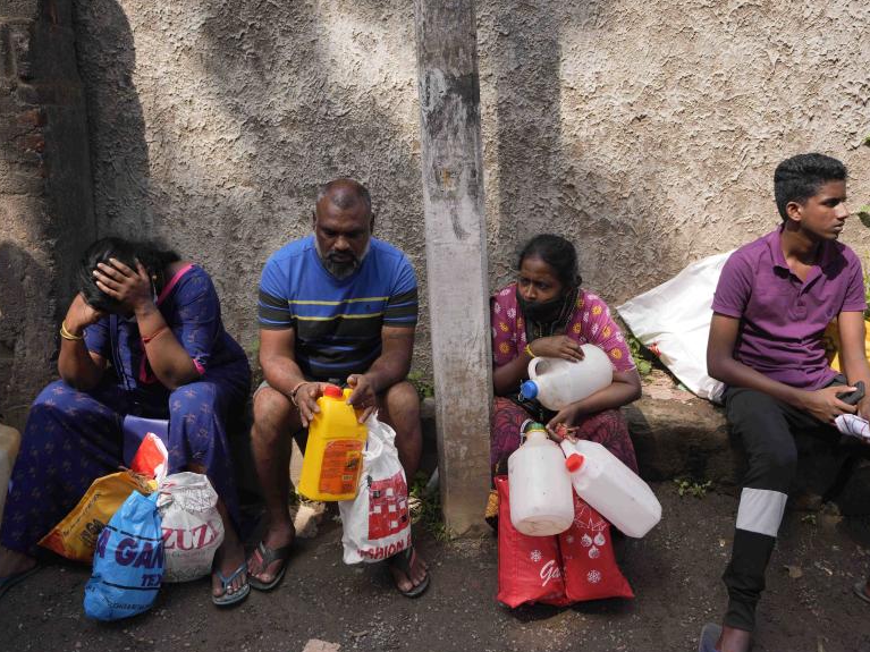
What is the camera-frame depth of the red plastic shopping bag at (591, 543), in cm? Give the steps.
Edge pixels: (578, 496), (591, 601)
Physical span across the view ≈ 38.1 cm
Apparent span = sqrt((591 - 578)^2 + (601 - 496)^2) = 106 px
Focal length ≈ 810 px
Distance = focal length * physical span / apparent span = 810 * 38.1 / 106 = 291.1 cm
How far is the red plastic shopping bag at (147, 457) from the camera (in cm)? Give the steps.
Edge pixels: (150, 432), (150, 480)
Physical span across the view ≈ 18.9 cm
Apparent span = 480 - 432 = 48 px
Distance = focal length * physical span / apparent span = 810 * 18.9 / 48 = 318.9 cm
